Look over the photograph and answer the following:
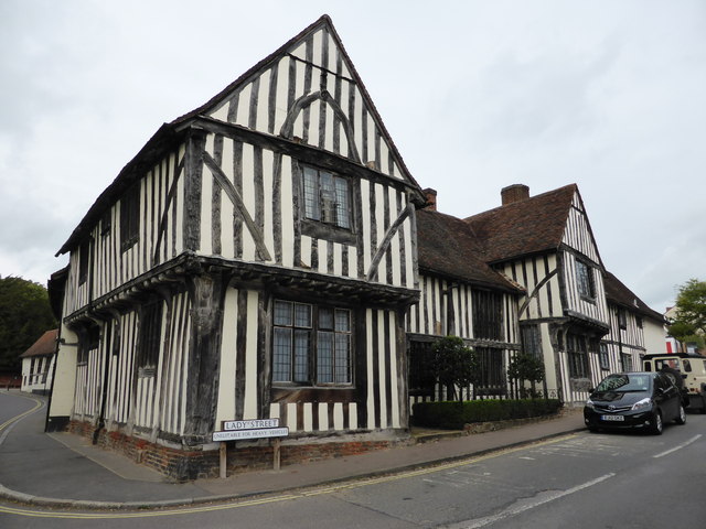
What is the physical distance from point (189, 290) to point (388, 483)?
4628mm

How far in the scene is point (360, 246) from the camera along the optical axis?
10852mm

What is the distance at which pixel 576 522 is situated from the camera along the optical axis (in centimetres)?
527

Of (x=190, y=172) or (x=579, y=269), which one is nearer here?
(x=190, y=172)

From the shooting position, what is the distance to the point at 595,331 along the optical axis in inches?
803

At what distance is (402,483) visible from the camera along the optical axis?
7633 millimetres

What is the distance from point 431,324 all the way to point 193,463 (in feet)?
29.8

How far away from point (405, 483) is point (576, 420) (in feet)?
32.3

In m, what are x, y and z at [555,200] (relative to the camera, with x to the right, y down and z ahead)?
(8.58, -2.73, 20.78)

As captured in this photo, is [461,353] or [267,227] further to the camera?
[461,353]

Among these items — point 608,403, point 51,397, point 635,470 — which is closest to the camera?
point 635,470

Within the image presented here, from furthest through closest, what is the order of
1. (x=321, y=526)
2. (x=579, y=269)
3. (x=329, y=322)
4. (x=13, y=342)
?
(x=13, y=342) → (x=579, y=269) → (x=329, y=322) → (x=321, y=526)

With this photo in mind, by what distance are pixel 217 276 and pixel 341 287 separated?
8.54ft

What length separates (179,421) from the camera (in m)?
8.32

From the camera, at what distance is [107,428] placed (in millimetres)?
11695

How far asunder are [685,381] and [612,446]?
36.0ft

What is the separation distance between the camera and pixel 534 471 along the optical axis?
26.8 feet

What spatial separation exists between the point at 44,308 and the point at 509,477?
208ft

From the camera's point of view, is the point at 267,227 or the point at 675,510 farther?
the point at 267,227

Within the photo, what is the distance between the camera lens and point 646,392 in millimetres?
12625

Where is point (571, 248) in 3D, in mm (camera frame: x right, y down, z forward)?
(8539, -624, 19125)

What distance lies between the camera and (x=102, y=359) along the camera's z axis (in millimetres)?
13586

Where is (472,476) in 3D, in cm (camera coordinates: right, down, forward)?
(194, 344, 794)
